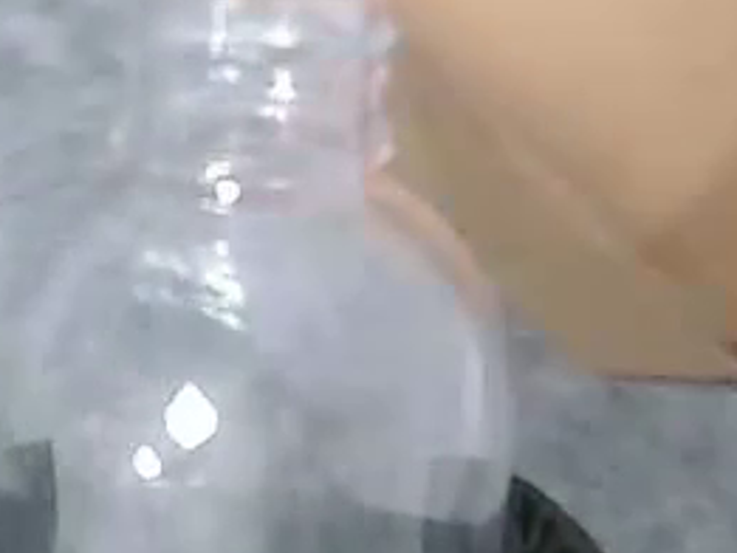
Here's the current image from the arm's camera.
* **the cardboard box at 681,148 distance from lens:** 21.0 cm
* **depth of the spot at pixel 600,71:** 20.8 cm
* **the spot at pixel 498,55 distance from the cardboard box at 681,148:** 3.3 cm
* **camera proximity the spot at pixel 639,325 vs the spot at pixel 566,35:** the spot at pixel 639,325
